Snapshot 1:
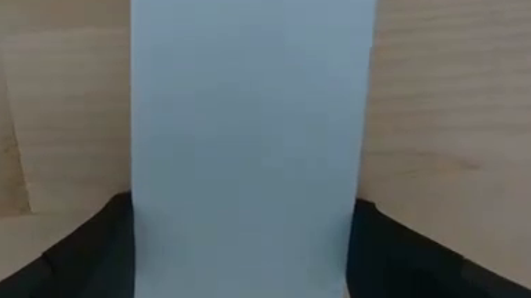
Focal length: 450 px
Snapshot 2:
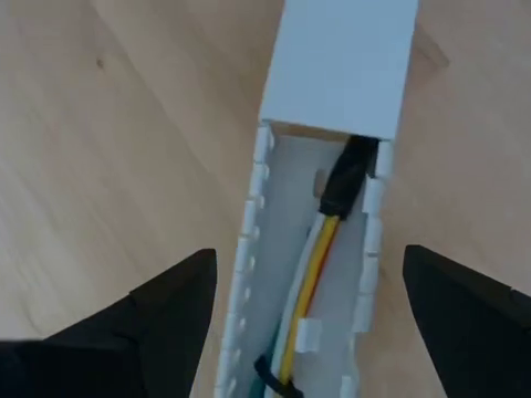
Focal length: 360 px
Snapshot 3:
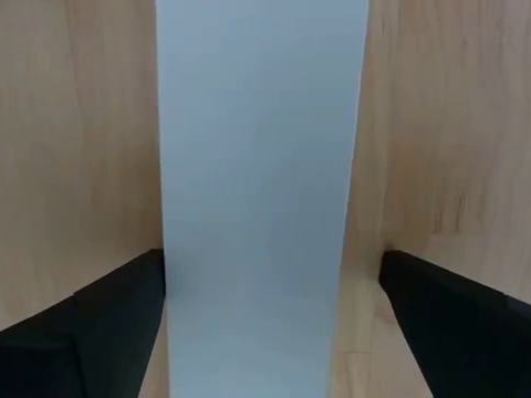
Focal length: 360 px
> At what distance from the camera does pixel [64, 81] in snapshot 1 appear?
3.7 inches
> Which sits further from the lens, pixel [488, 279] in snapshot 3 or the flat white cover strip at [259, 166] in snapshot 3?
Pixel [488, 279] in snapshot 3
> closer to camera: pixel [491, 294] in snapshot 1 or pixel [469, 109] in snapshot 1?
Pixel [491, 294] in snapshot 1
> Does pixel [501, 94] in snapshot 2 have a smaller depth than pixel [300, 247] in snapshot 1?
No
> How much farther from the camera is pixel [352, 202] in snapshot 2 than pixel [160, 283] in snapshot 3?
2.5 inches
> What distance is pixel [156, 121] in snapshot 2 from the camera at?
7.5 inches
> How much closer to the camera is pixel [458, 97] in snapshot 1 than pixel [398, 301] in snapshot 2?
2.2 inches
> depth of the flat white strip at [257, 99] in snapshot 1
3.6 inches
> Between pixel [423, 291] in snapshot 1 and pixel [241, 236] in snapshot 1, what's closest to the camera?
Pixel [423, 291] in snapshot 1
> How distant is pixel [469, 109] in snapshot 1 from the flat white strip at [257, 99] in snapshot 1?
1.9 inches
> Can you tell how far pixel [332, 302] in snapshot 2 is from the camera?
6.4 inches
